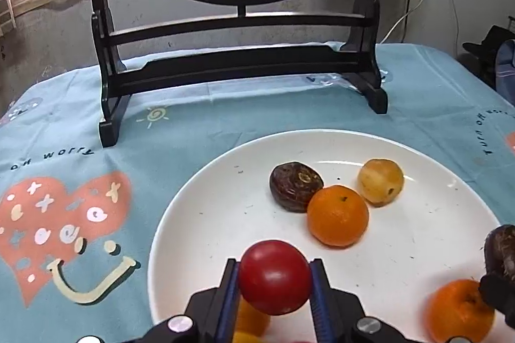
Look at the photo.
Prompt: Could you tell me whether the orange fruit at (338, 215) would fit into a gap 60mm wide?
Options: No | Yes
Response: Yes

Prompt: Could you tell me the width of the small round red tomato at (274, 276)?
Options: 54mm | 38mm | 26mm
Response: 26mm

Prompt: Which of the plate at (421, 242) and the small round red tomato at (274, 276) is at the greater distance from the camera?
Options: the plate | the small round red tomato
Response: the plate

